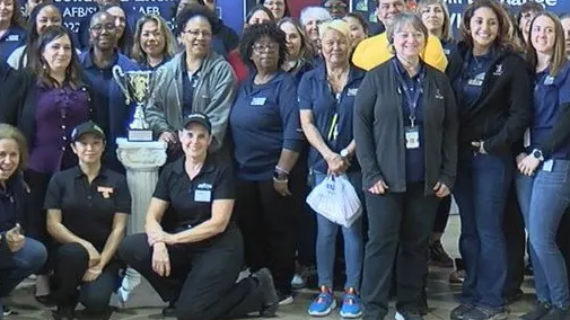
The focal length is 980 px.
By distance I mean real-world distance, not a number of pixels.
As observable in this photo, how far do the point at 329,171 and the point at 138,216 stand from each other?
104cm

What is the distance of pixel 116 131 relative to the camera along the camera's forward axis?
533cm

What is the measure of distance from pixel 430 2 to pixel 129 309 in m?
2.28

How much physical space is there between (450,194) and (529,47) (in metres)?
0.85

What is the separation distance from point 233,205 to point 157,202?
0.38 m

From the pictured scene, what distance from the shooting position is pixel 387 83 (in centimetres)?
465

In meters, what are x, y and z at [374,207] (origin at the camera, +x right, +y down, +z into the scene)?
(0.42, 0.22, 4.73)

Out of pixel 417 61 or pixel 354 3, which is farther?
pixel 354 3

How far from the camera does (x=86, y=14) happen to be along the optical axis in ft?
21.0

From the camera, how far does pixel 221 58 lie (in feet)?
17.4

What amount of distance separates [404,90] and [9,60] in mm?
2210

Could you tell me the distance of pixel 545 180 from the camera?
187 inches

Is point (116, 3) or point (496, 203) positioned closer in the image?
point (496, 203)

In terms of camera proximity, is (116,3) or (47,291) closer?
(47,291)

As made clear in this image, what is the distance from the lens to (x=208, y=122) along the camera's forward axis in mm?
4924

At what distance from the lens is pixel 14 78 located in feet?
16.2

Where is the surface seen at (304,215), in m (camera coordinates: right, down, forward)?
(0.10, 0.31, 5.50)

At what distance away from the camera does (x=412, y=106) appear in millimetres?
4688

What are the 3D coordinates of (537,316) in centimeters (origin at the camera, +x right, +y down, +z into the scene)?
(122, 75, 498)

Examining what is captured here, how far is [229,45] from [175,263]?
66.4 inches

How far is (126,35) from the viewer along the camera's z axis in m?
5.68
